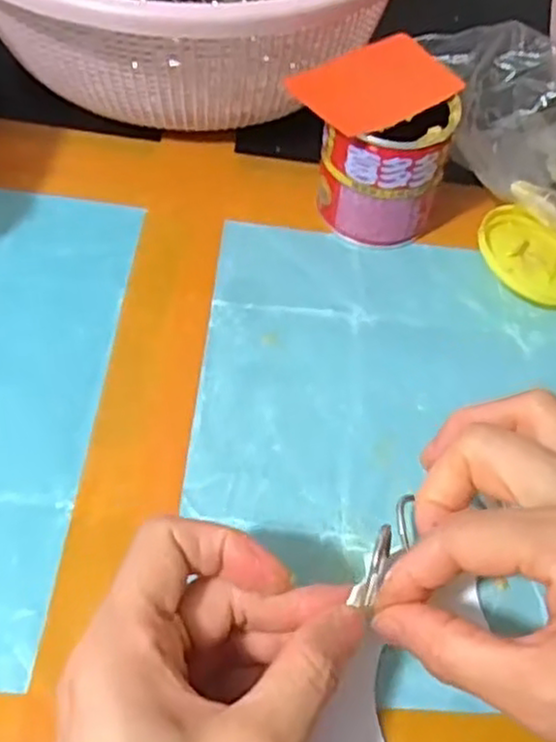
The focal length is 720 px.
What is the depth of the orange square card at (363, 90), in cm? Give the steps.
Edges: (284, 82), (464, 86)
Actual size ≈ 8.7 cm
Size in pixels = √((464 − 284)² + (86 − 82)²) = 180 px
Distance = focal length × actual size / size in pixels = 720 × 8.7 / 180 = 34.8 cm
